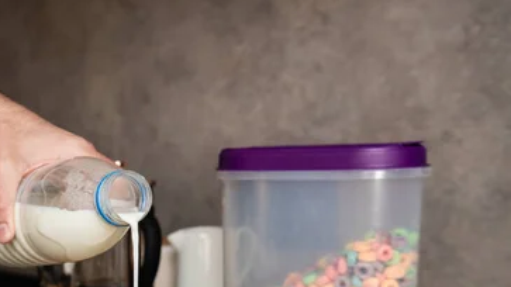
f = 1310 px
From end to end, how long is the purple container lid at (323, 156)? Answer in a sentence.
Answer:
The overall length of the purple container lid at (323, 156) works out to 7.1 inches.
Any idea how far the glass milk bottle at (66, 214) is from the purple container lid at (323, 156)? Answer in a sentence.
Answer:
In the real scene, the glass milk bottle at (66, 214) and the purple container lid at (323, 156) are separated by 10.4 inches, point to point.
The purple container lid at (323, 156) and the white pitcher at (199, 272): which one is nearer to the camera? Answer in a sentence.
Answer:
Measured from the camera, the closer of the purple container lid at (323, 156) and the white pitcher at (199, 272) is the purple container lid.
